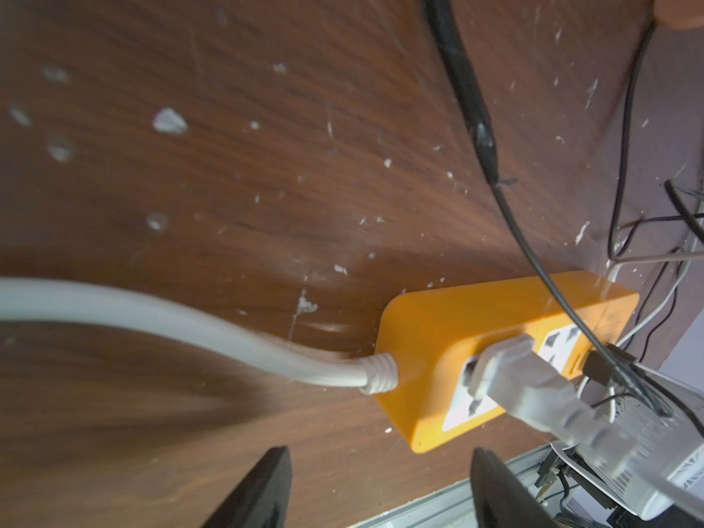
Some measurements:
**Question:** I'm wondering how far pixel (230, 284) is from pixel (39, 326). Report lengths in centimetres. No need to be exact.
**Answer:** 4 cm

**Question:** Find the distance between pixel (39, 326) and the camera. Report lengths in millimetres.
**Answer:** 68 mm

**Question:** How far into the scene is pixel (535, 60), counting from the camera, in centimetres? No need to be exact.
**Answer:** 11 cm

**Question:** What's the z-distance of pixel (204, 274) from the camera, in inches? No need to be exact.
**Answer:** 3 in

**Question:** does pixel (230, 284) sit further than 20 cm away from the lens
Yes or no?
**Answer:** no

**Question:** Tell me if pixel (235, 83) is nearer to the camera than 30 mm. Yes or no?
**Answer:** no

